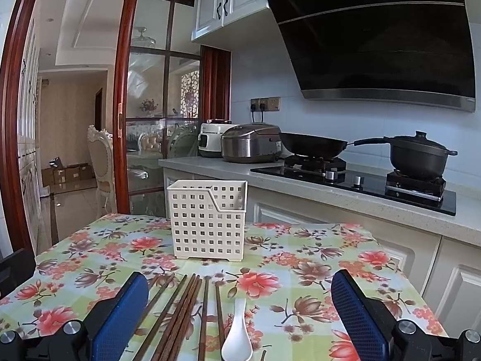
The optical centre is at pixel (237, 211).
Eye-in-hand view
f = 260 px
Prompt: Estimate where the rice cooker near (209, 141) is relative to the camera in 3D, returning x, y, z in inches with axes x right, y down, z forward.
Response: [-7.5, -16.1, 61.3]

